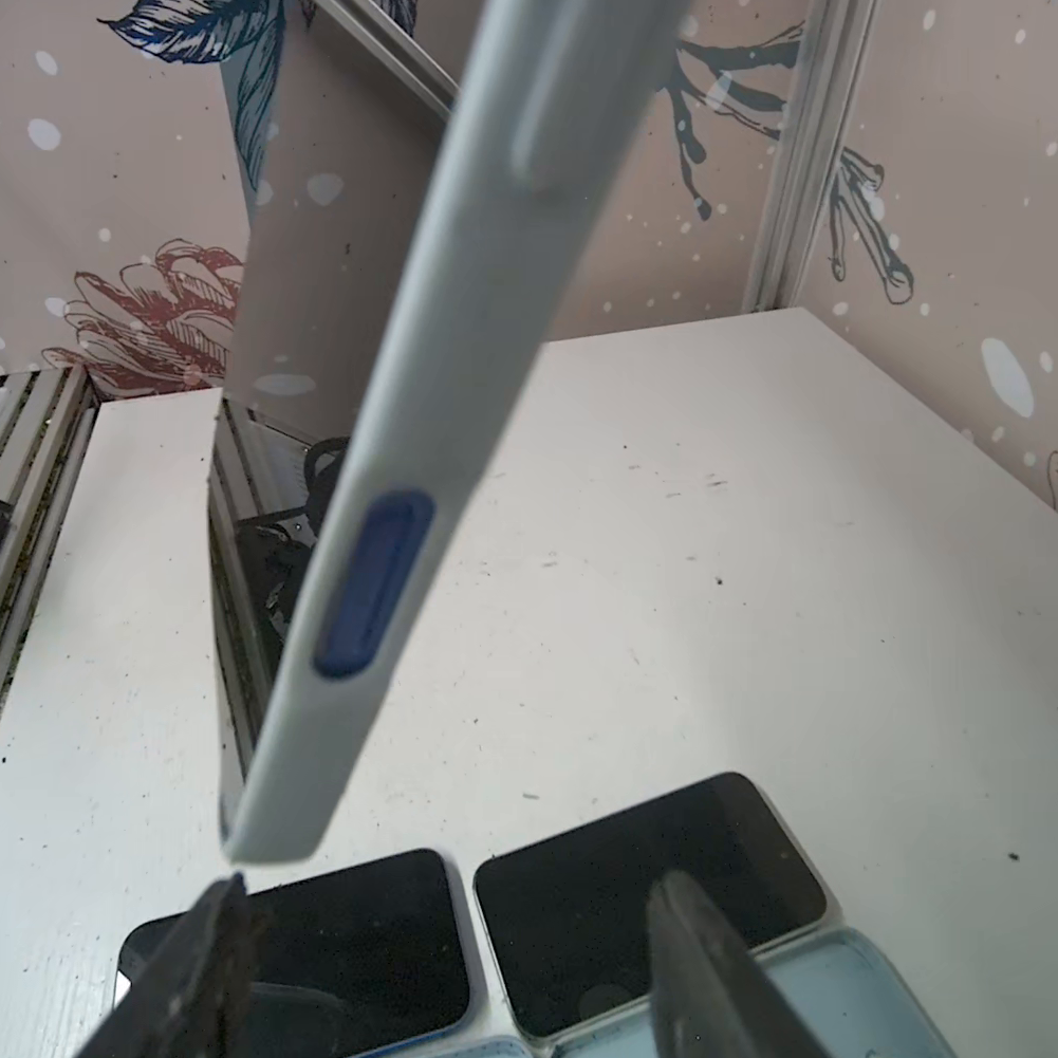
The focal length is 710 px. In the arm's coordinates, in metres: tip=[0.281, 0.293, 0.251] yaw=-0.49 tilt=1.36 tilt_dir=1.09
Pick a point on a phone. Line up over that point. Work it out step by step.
Phone: pixel (562, 894)
Going straight down, the gripper lands at: (442, 909)
Error right in the picture ~ 0.052 m
Error up in the picture ~ 0.105 m
Picture right, in the arm's axes = (cos(yaw), sin(yaw)) = (cos(-0.49), sin(-0.49)) = (0.882, -0.471)
Picture up, in the arm's axes = (-sin(yaw), cos(yaw)) = (0.471, 0.882)
Move = error right * picture right + error up * picture up = 0.052 * (0.882, -0.471) + 0.105 * (0.471, 0.882) = (0.095, 0.068) m
Target = tip + move = (0.281, 0.293) + (0.095, 0.068) = (0.376, 0.361) m
Distance to move = sqrt(0.095**2 + 0.068**2) = 0.117 m
Already lined up (within 0.02 m)? 0.117 >= 0.02, so no
